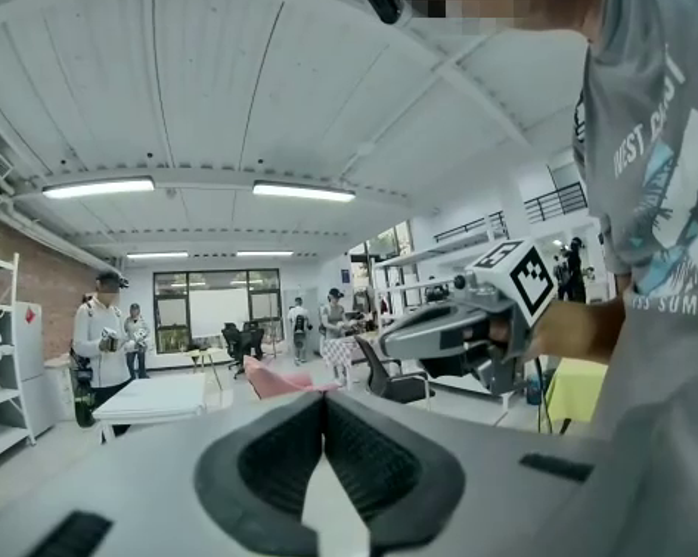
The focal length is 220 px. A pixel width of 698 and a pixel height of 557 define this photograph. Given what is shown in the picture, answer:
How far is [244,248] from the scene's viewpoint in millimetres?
4355

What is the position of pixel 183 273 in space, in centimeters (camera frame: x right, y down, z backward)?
(-369.7, -13.0, -418.5)

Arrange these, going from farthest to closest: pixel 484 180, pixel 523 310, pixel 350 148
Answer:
1. pixel 484 180
2. pixel 350 148
3. pixel 523 310

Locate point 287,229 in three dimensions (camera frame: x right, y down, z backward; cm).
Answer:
(-119.6, -97.6, -416.0)

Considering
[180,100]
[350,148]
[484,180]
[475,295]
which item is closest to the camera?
[475,295]

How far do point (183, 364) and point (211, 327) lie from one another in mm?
1128

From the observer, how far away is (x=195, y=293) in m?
4.213

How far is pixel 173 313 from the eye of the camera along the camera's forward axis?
4.007m

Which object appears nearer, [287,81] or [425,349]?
[425,349]

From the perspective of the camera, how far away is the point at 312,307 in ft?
15.708

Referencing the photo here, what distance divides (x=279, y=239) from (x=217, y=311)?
84.82 inches

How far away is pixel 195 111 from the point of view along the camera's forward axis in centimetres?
124.6

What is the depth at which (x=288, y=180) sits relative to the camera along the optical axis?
2.469 m

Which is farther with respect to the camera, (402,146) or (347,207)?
(347,207)

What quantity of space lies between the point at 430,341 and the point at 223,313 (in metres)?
5.125

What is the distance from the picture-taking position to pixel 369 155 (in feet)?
7.632

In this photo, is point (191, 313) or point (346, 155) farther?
point (191, 313)

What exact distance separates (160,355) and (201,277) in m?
2.069

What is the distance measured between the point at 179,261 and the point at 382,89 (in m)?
5.089

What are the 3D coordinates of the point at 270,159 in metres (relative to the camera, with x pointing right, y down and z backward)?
(-0.807, -1.280, -2.111)

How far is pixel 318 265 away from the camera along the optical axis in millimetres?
5154

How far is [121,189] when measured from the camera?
1.315 meters

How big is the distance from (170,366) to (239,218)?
3729 millimetres
